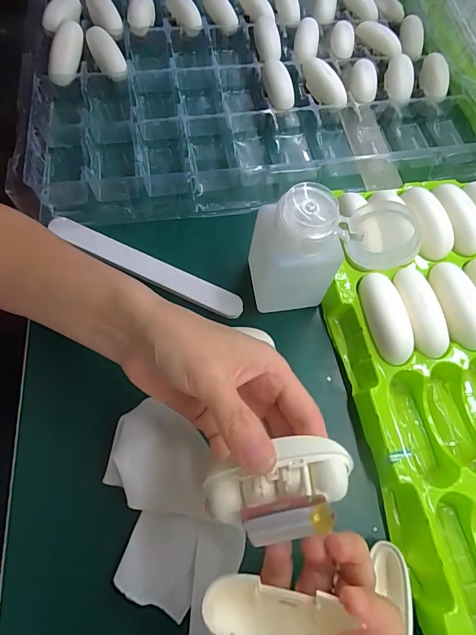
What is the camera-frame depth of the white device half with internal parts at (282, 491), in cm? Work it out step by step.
Opposite edges: (203, 487), (348, 487)
Physical size across the line of sight ≈ 6.2 cm
Size in pixels = 348 − 203 = 145 px
Focal length ≈ 390 px
Distance = focal length × physical size / size in pixels = 390 × 6.2 / 145 = 16.7 cm
